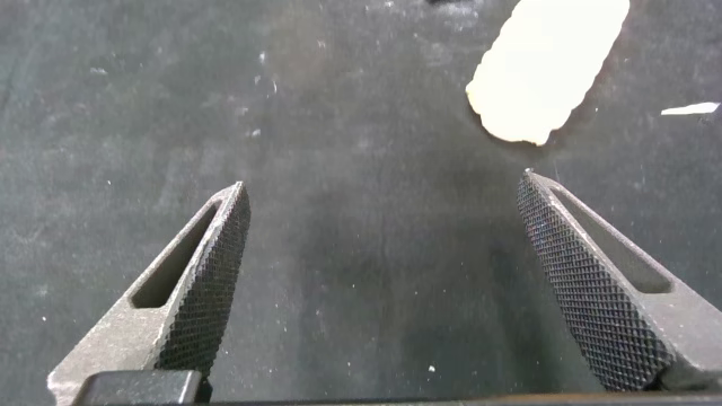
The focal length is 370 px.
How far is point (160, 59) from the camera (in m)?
0.24
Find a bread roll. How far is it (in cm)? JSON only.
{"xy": [546, 62], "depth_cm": 19.1}
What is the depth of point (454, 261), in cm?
18.9
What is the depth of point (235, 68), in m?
0.23
